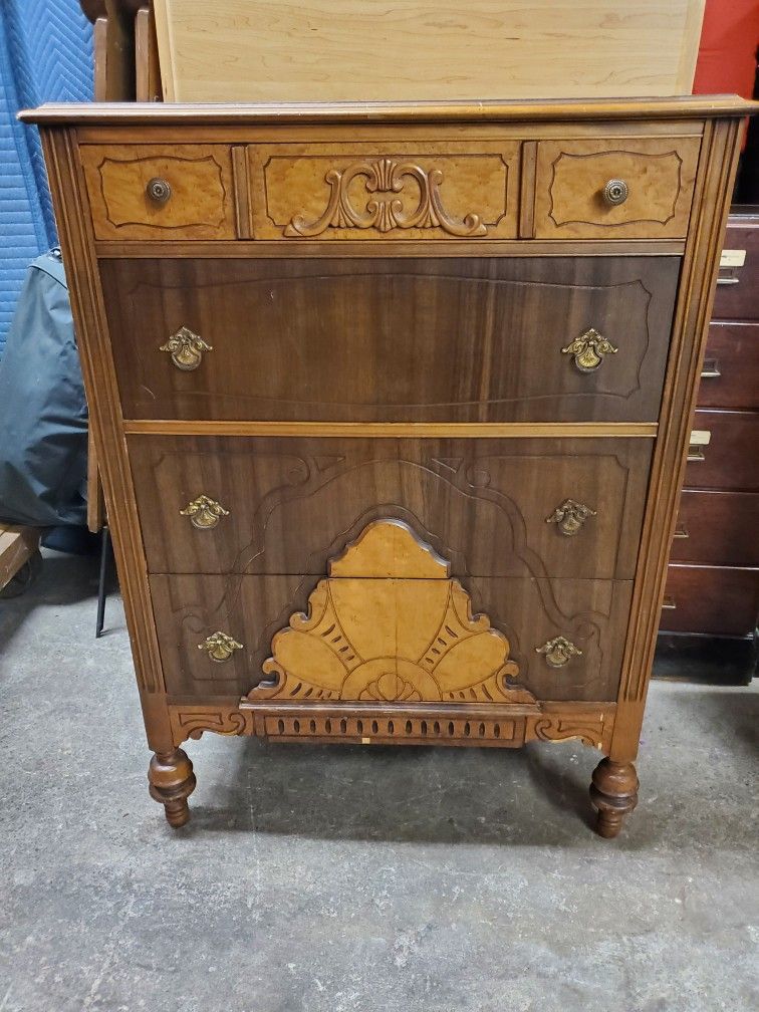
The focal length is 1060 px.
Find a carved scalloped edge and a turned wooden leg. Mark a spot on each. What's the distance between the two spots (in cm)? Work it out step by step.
Carved scalloped edge: at (403, 722), depth ≈ 184.5 cm
Turned wooden leg: at (172, 783), depth ≈ 189.2 cm
Gap across the image ≈ 42.6 cm
Depth gap = 189.2 - 184.5 = 4.7 cm
Straight-line distance = √(gap across the image² + depth gap²) = √(42.6² + 4.7²) = 42.9 cm
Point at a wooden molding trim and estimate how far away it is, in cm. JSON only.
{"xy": [676, 424], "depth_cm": 160.2}
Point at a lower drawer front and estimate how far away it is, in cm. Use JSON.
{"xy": [400, 485], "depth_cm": 166.2}
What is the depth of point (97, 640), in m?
2.514
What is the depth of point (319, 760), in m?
2.119
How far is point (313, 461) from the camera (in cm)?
165.3
